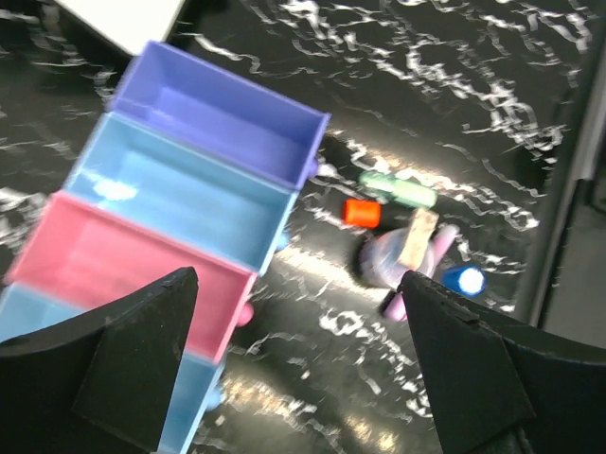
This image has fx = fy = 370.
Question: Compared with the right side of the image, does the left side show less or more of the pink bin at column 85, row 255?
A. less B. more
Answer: B

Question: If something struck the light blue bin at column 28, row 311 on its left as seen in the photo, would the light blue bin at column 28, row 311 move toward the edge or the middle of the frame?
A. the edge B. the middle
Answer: B

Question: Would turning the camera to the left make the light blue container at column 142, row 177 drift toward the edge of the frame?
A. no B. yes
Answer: A

